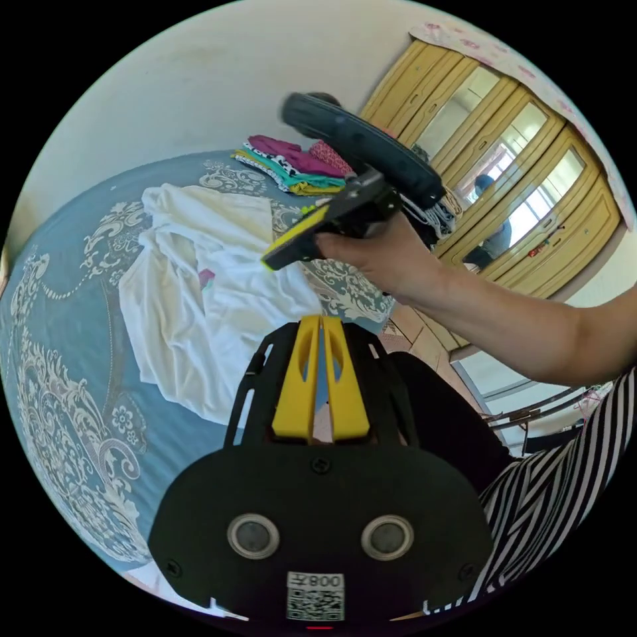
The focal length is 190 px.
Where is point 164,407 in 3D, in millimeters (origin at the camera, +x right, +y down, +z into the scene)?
(-231, 123, 197)

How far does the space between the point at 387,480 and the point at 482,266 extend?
5.049ft

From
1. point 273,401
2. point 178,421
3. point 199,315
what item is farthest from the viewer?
point 199,315

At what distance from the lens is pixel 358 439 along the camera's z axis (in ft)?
0.199

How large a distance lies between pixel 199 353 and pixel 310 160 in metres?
0.717

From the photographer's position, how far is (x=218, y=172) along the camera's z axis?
1.625 feet

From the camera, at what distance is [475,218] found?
87.0 cm

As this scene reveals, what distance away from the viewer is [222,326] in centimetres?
27.8

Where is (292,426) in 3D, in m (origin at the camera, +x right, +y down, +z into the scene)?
(-0.011, 0.038, 0.063)

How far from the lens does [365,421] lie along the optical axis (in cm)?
6.4

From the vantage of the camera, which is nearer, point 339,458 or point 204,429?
point 339,458

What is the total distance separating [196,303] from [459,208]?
959 mm

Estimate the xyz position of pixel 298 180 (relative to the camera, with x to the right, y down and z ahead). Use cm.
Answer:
(-8.0, -49.9, 53.5)

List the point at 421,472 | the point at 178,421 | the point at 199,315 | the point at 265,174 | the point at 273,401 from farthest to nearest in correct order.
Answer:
the point at 265,174
the point at 199,315
the point at 178,421
the point at 273,401
the point at 421,472

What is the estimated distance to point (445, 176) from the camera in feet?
2.731

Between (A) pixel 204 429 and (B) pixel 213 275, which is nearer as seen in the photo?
(A) pixel 204 429

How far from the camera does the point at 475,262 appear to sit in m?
1.013

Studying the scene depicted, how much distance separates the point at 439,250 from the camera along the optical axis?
113.8 cm

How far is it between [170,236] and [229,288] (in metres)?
0.202

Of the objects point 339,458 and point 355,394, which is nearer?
point 339,458

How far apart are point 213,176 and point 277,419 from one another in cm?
79.1

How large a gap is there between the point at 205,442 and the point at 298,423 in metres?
0.246

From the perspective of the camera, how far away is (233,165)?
1.817 ft
